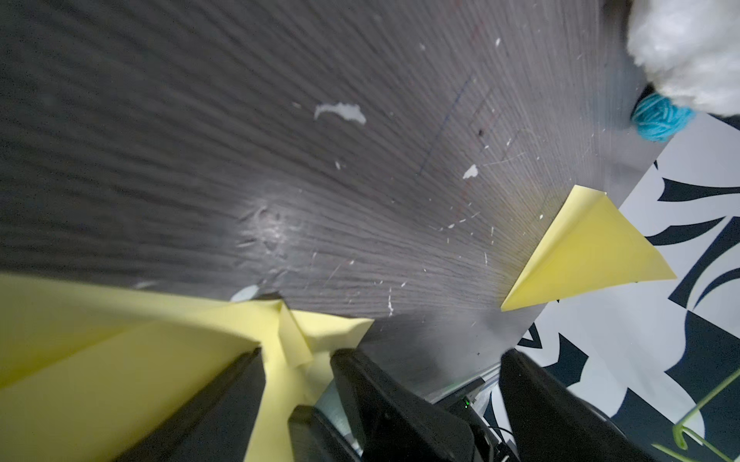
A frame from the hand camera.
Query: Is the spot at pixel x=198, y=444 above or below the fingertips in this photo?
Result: below
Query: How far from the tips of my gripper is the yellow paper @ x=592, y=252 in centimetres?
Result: 28.8 centimetres
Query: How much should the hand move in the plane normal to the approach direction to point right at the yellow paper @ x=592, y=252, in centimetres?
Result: right 22.8 centimetres / down 5.9 centimetres
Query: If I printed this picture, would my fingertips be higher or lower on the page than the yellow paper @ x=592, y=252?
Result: lower
